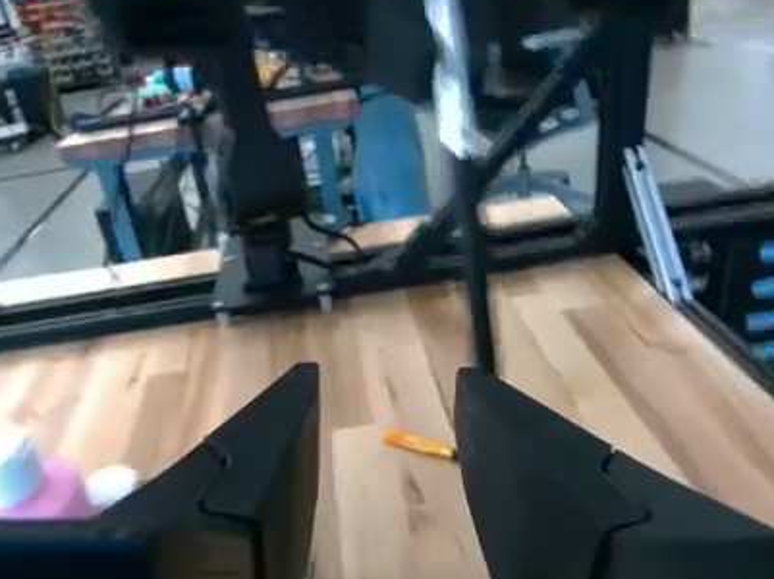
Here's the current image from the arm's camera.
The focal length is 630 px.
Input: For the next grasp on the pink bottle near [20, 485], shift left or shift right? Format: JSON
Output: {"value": "left"}
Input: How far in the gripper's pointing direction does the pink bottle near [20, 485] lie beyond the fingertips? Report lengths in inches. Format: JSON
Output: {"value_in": 4.4}
